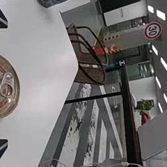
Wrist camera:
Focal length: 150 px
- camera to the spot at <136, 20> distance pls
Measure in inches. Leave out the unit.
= 306.7
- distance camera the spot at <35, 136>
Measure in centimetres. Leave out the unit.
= 26.0
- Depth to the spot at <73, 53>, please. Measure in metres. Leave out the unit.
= 0.537
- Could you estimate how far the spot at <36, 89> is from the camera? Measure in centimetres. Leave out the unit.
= 28.8
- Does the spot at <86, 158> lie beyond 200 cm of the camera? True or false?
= True.
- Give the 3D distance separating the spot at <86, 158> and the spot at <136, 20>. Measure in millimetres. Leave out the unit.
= 7442
